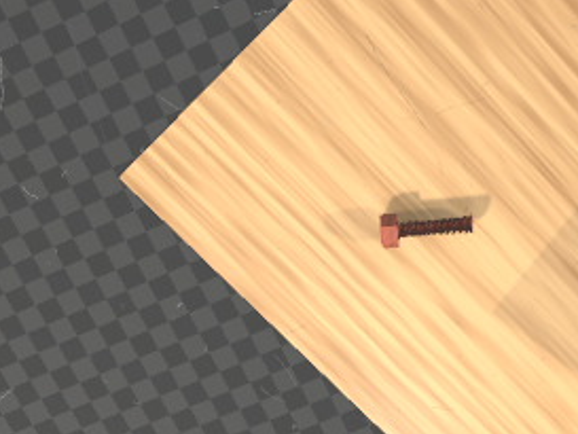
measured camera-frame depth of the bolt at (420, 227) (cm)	34.8
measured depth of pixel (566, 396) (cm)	36.8
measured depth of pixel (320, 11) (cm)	34.1
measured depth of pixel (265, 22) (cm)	34.5
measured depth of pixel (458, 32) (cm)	33.6
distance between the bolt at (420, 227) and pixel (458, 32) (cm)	7.8
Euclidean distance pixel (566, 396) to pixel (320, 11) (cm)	19.3
